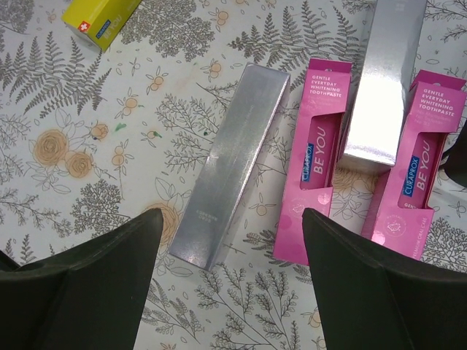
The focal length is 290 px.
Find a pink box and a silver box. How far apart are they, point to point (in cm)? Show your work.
Pink box: at (314, 156), depth ~ 23.1 cm
Silver box: at (370, 145), depth ~ 21.1 cm
Offset across the image ~ 3.7 cm
Depth offset = 23.1 - 21.1 = 2.0 cm
Distance = sqrt(offset across the image**2 + depth offset**2) = sqrt(3.7**2 + 2.0**2) = 4.2 cm
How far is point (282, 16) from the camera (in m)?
0.287
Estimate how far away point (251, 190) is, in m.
0.261
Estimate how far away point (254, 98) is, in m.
0.229
